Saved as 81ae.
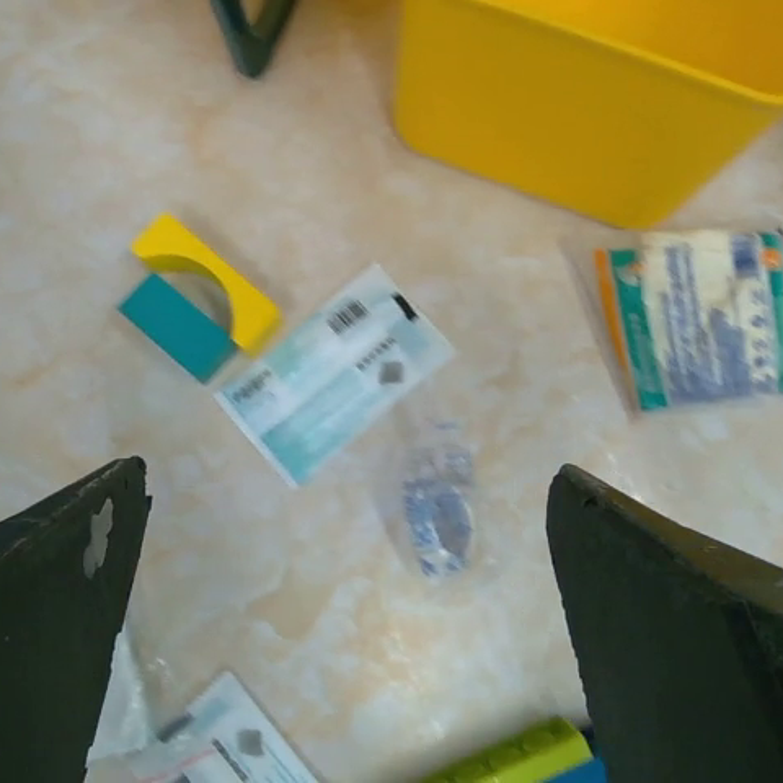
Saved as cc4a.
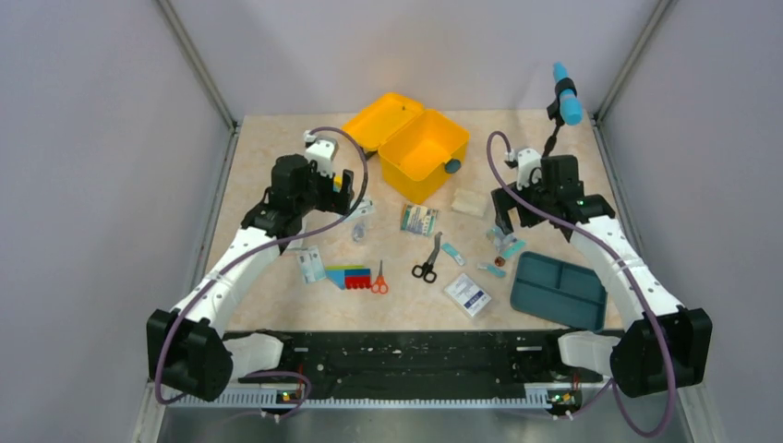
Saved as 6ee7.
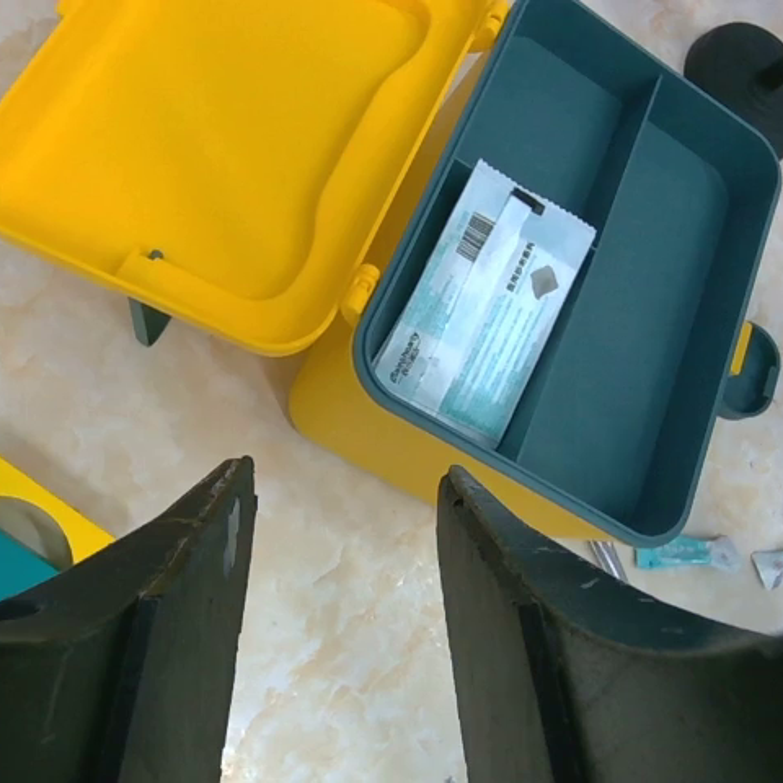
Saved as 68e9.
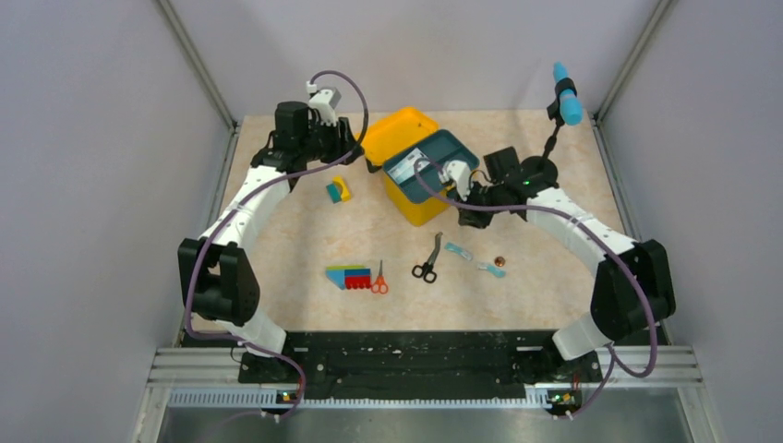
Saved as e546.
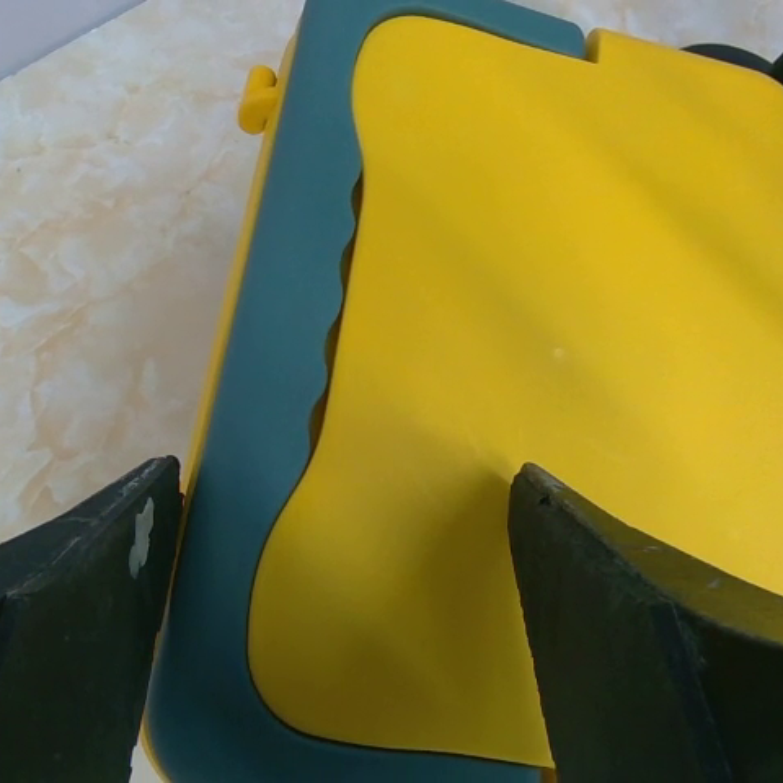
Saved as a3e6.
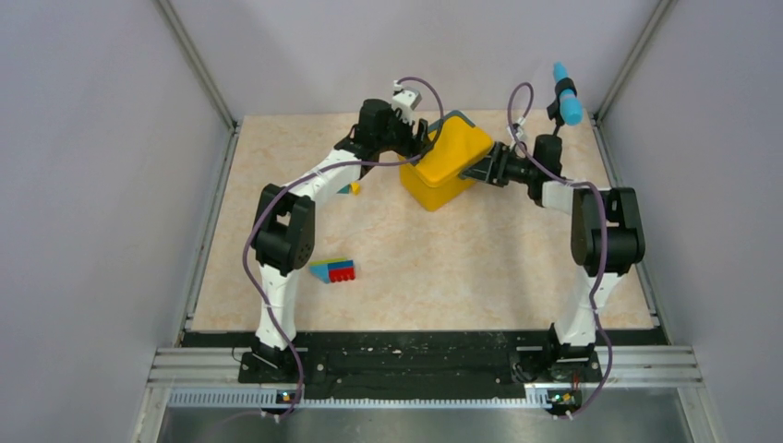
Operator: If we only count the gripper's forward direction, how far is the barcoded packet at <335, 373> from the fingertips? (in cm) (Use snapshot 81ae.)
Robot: Approx. 14.5 centimetres.
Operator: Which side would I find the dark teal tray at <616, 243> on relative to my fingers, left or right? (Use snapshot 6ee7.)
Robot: Right for the dark teal tray at <616, 243>.
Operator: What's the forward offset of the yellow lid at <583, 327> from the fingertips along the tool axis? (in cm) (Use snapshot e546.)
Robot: Around 3.6 centimetres to go.
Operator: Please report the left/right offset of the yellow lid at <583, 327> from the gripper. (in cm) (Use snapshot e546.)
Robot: Just about 5.7 centimetres to the right.
